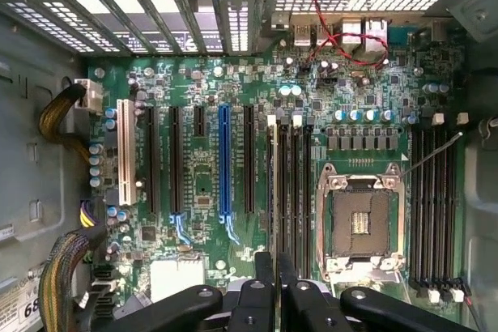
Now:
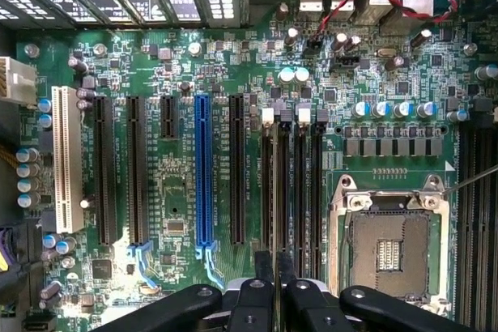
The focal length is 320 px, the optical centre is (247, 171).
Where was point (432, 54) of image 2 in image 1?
[391, 75]
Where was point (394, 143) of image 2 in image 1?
[363, 140]
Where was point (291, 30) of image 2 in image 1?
[288, 59]
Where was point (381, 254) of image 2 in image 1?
[355, 222]
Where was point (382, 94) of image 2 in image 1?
[355, 104]
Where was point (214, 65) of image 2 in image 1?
[232, 83]
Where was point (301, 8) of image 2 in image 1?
[295, 43]
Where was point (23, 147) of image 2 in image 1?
[93, 143]
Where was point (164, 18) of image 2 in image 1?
[196, 48]
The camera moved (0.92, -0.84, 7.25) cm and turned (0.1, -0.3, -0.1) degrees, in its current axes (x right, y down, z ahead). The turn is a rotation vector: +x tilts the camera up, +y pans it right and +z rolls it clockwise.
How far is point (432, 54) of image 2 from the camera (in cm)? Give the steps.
In image 1: (391, 75)
Lens distortion: small
Corrected for the turn = (391, 75) rotated by (-0.1, 0.3, 0.1) degrees = (393, 76)
Disparity in x = 393 − 432 = -39 px
Pixels from centre = 393 − 247 = 146 px
Depth = (focal length × move right − pixels from centre × move ahead) ÷ disparity = (320 × 0.92 − 146 × 7.25) ÷ (-39) = (294.4 − 1058.5) ÷ (-39) = -764.1 ÷ (-39) = 19.6 cm
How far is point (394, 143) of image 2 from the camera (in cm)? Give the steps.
In image 1: (363, 140)
Lens distortion: small
Corrected for the turn = (363, 140) rotated by (-0.1, 0.3, 0.1) degrees = (365, 141)
Disparity in x = 365 − 394 = -29 px
Pixels from centre = 365 − 247 = 118 px
Depth = (focal length × move right − pixels from centre × move ahead) ÷ disparity = (320 × 0.92 − 118 × 7.25) ÷ (-29) = (294.4 − 855.5) ÷ (-29) = -561.1 ÷ (-29) = 19.3 cm
